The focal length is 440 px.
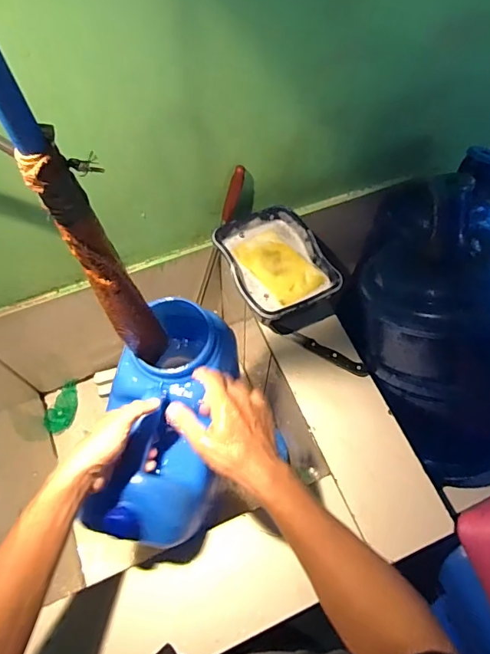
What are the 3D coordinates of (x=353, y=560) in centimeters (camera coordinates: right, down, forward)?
(10.3, 22.0, 41.9)

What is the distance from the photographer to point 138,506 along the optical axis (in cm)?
54.7

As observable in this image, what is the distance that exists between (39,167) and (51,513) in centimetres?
32.8

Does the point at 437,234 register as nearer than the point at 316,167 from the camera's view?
Yes

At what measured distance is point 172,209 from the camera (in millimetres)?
773

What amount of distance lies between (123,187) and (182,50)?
0.707 feet

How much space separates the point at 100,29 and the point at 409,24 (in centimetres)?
45.7

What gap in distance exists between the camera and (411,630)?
0.382 metres

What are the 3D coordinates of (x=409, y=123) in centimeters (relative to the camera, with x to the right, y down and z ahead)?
(31.0, -38.4, 83.7)

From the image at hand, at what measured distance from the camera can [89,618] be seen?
0.590m

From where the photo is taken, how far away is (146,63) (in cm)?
54.5

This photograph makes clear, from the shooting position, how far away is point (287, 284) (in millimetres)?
751

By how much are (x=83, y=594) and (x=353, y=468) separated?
419 millimetres

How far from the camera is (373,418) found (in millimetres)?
701

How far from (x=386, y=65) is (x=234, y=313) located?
612 millimetres

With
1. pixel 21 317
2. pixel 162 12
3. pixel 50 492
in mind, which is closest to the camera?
pixel 50 492

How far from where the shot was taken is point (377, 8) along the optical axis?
61.0cm

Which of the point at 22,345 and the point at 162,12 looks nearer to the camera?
the point at 162,12

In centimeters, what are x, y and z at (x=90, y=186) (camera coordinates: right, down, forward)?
(-22.7, -20.5, 64.9)

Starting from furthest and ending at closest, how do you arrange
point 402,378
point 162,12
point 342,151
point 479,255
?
point 342,151
point 402,378
point 479,255
point 162,12

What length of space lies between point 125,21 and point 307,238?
1.373 feet

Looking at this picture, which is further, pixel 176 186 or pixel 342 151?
pixel 342 151

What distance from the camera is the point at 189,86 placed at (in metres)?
0.588
